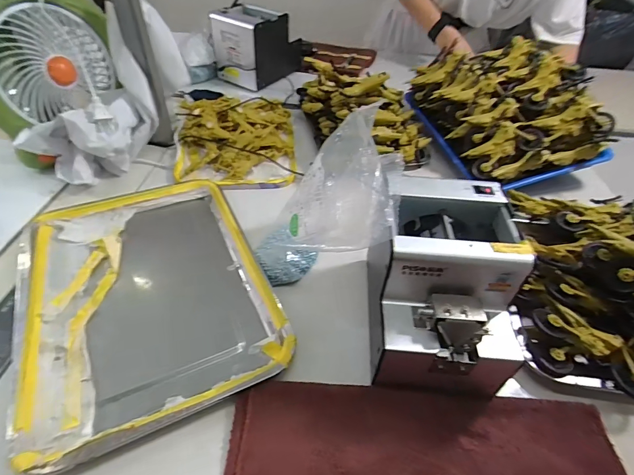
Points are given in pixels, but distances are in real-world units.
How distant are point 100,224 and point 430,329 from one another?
45.6cm

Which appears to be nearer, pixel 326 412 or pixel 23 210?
pixel 326 412

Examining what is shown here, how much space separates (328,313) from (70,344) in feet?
0.93

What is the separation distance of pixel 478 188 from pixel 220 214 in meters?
0.35

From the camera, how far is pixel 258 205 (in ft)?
1.80

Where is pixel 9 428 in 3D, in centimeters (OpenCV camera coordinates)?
(-26.4, 16.4, 31.7)

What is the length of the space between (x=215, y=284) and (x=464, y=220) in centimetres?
30.6

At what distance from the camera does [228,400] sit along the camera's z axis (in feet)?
1.18

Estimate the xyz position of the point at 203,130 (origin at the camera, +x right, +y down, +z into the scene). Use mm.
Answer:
(-199, -187, 644)

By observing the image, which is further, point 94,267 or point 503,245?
point 94,267

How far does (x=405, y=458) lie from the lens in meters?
0.33

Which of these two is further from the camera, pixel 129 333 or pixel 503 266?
pixel 129 333

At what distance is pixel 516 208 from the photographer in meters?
0.56

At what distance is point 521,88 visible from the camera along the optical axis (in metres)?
0.59

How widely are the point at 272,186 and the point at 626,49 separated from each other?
1.08 meters

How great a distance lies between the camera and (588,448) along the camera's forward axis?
341 mm

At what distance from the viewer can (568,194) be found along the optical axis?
0.65 meters

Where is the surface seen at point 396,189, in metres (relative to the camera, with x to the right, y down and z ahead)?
(0.082, -0.049, 0.380)

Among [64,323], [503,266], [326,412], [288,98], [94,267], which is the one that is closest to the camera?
[503,266]

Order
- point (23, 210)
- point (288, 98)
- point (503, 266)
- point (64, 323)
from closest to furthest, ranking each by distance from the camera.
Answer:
point (503, 266), point (64, 323), point (23, 210), point (288, 98)

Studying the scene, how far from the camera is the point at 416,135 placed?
0.64 meters

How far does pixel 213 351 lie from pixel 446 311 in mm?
248

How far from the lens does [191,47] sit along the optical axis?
2.687 feet
